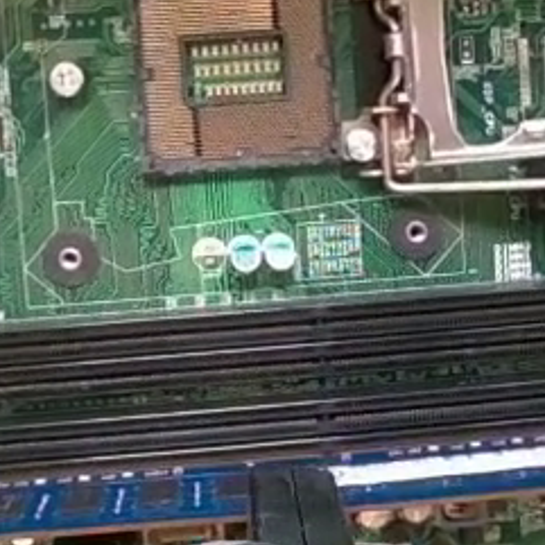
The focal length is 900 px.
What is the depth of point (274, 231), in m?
0.192
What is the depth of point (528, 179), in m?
0.182
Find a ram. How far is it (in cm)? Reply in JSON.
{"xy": [100, 498], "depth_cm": 18.0}
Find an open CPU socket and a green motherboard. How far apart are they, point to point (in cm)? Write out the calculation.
Open CPU socket: pixel (211, 71), depth: about 18.9 cm
Green motherboard: pixel (71, 188), depth: about 19.0 cm
Gap across the image: about 3.9 cm
Depth gap = 19.0 - 18.9 = 0.1 cm
Straight-line distance = sqrt(gap across the image^2 + depth gap^2) = sqrt(3.9^2 + 0.1^2) = 3.9 cm
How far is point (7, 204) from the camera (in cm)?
19.0
